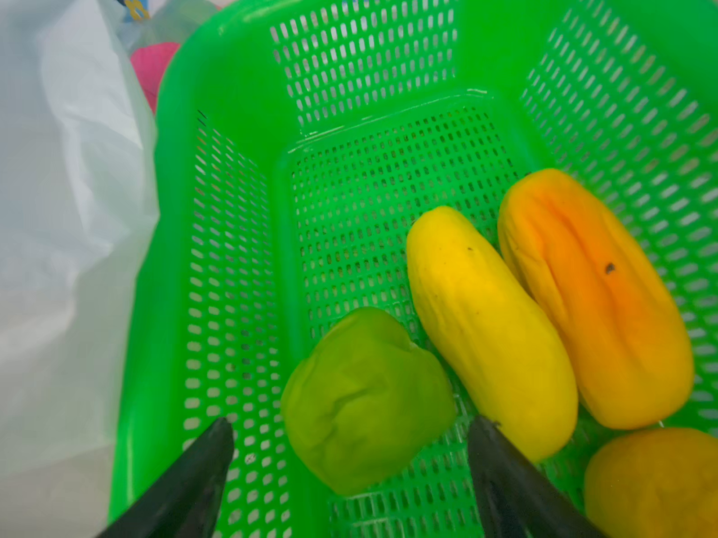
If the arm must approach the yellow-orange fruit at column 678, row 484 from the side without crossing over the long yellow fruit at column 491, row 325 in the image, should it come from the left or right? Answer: right
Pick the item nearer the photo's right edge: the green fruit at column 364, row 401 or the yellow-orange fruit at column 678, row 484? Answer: the yellow-orange fruit
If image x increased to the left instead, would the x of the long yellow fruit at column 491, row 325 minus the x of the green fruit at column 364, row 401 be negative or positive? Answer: negative
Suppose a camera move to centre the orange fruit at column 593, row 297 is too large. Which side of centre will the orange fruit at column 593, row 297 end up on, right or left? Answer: left
